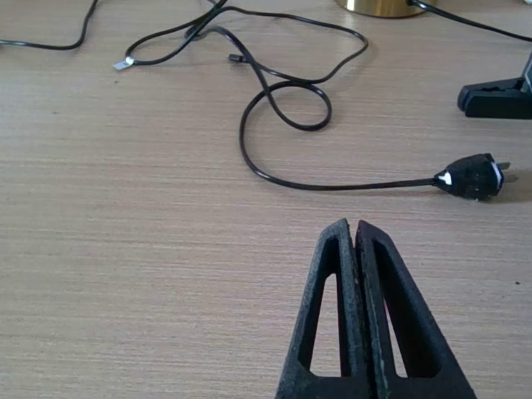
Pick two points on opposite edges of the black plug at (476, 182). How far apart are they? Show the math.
Real size ≈ 3.6 cm
Opposite edges: (464, 157), (485, 199)
Size in pixels = √((485 − 464)² + (199 − 157)²) = 47 px
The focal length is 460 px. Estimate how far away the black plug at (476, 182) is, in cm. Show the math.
Depth = focal length × real size / size in pixels = 460 × 3.6 / 47 = 35.2 cm
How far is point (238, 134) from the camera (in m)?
0.386
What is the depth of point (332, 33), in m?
0.487
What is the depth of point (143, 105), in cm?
40.3
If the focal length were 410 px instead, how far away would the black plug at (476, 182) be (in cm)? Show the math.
Depth = focal length × real size / size in pixels = 410 × 3.6 / 47 = 31.4 cm
